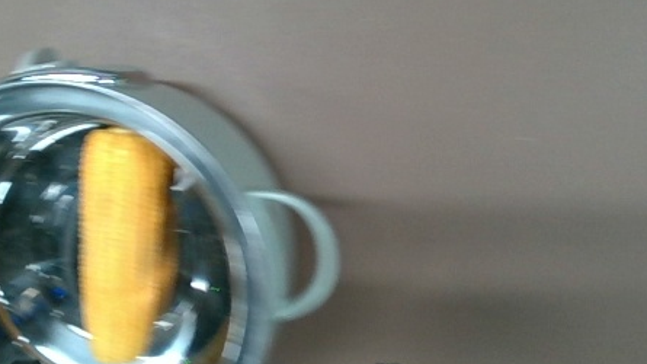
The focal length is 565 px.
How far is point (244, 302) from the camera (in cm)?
29.3
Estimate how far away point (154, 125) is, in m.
0.290
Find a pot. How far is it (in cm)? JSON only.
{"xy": [234, 300], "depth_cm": 29.5}
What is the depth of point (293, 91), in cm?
40.9
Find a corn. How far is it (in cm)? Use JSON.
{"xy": [129, 244], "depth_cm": 35.4}
